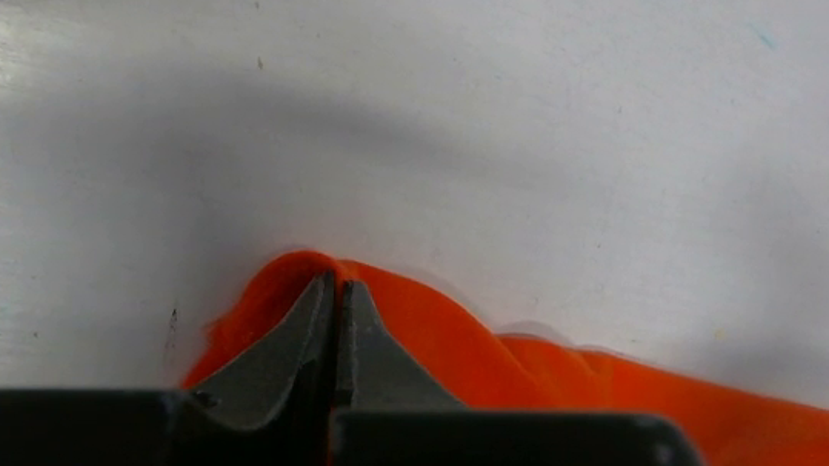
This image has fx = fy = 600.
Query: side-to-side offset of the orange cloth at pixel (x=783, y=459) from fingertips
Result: right 20.0cm
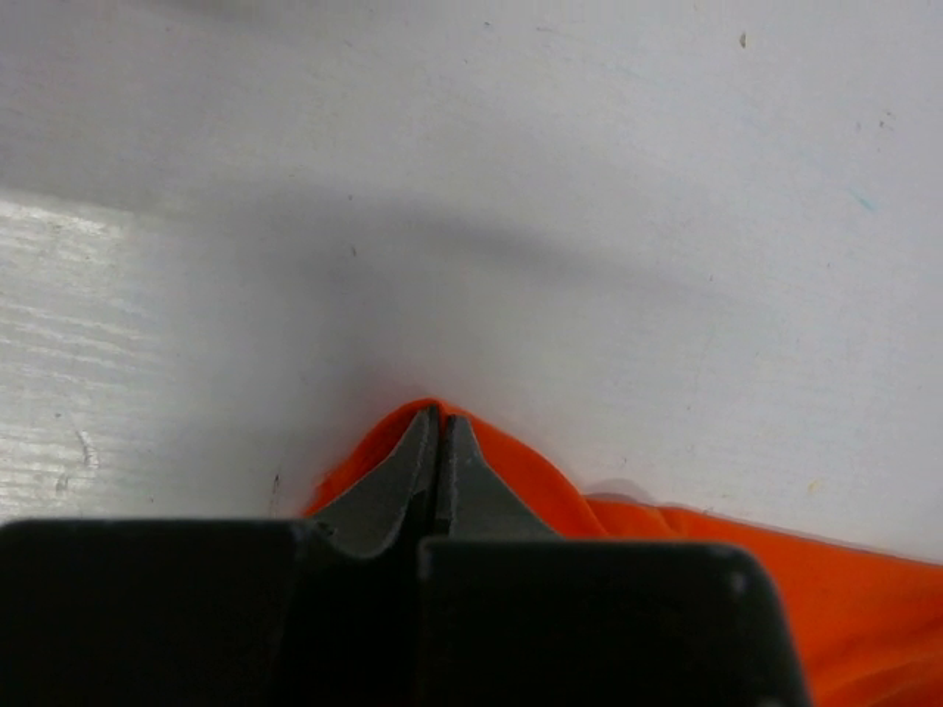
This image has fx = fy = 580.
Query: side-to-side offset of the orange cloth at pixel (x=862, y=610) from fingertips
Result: right 19.7cm
